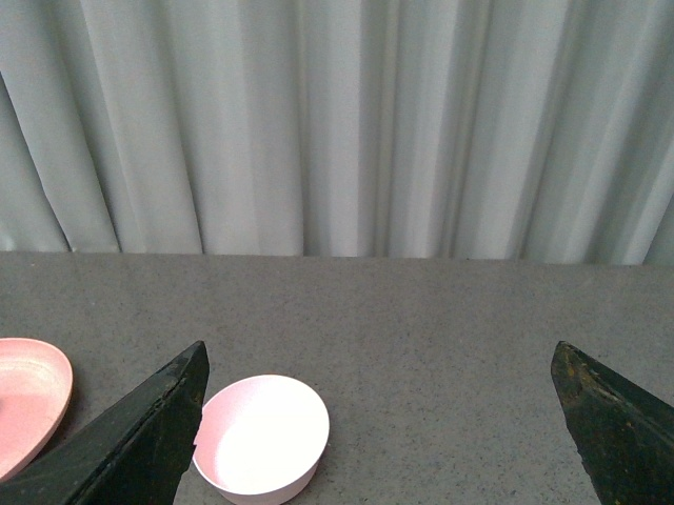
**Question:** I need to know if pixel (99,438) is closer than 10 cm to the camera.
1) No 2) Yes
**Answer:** 2

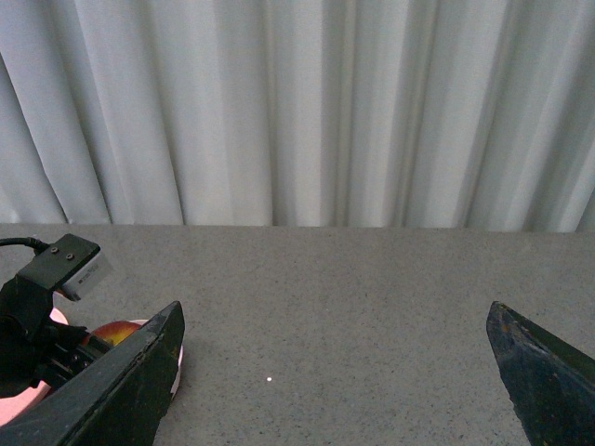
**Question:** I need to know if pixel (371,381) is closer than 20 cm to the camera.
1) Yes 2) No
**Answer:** 2

